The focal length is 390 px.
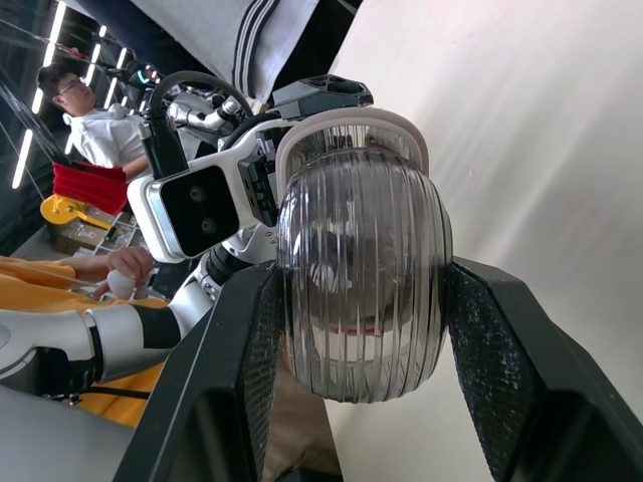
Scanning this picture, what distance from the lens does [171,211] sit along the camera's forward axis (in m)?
0.183

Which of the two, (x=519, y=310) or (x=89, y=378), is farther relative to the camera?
(x=89, y=378)

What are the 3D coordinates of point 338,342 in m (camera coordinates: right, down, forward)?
(0.003, 0.023, 0.091)

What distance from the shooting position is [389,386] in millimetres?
95

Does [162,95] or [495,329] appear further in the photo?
[162,95]

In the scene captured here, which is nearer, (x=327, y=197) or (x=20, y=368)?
(x=327, y=197)

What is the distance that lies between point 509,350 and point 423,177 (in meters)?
0.050

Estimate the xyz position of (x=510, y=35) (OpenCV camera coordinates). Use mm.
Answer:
(134, -149, 279)

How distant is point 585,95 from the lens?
210 millimetres

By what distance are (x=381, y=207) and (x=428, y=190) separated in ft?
0.045

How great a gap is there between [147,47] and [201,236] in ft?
2.943

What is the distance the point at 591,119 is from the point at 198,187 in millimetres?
204

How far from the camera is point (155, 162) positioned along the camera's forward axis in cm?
19.0

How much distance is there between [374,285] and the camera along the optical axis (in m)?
0.089

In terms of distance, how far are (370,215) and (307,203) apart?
0.049ft

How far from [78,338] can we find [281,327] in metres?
0.309

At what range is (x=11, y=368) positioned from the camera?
0.286m

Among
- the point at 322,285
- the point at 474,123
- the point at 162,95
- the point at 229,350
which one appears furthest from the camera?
the point at 474,123

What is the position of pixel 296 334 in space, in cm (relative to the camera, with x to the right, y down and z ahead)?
(-0.6, 2.1, 9.1)

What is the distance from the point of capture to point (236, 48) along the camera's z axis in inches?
32.94

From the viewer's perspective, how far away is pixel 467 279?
0.083 meters

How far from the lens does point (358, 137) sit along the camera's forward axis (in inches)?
4.31

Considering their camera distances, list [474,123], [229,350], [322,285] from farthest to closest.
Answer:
[474,123] > [322,285] > [229,350]
